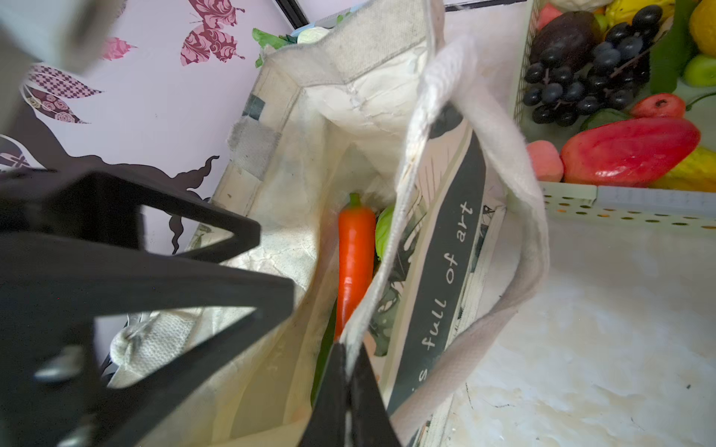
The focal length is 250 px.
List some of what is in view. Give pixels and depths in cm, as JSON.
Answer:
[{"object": "glossy red fruit", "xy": [631, 151], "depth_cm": 18.3}]

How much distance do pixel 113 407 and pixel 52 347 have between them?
0.026 meters

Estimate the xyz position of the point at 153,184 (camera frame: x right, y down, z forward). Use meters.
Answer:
(-0.100, -0.014, 0.129)

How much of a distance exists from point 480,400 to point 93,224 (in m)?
0.318

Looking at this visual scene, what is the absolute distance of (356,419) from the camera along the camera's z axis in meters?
0.061

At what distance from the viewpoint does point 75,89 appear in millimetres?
433

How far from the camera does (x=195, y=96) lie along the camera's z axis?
0.565m

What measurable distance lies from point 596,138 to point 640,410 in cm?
19.8

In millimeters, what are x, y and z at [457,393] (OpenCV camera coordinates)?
(108, 167, 247)

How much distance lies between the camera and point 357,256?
0.258 m

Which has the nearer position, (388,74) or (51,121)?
(388,74)

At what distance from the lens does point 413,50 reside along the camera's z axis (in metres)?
0.130

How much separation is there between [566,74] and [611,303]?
20.9 cm

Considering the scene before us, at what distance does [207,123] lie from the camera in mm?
599

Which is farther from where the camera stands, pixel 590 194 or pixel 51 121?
pixel 51 121

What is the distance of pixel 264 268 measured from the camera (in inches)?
8.40

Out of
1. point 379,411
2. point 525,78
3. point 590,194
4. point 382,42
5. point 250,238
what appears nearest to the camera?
point 379,411

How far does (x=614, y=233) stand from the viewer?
0.232m
